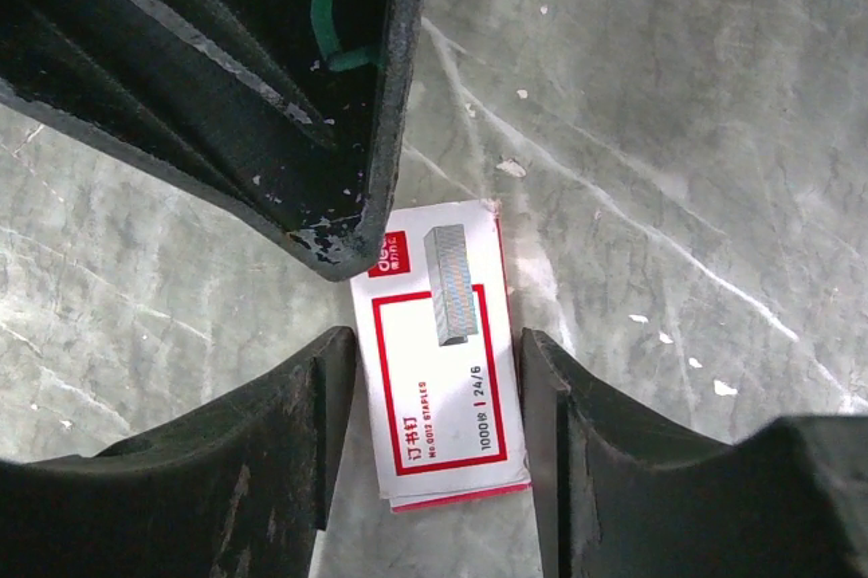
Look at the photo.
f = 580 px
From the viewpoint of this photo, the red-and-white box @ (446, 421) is 140 mm away.
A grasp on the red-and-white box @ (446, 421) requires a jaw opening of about 35 mm.
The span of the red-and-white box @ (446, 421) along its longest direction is 73 mm.
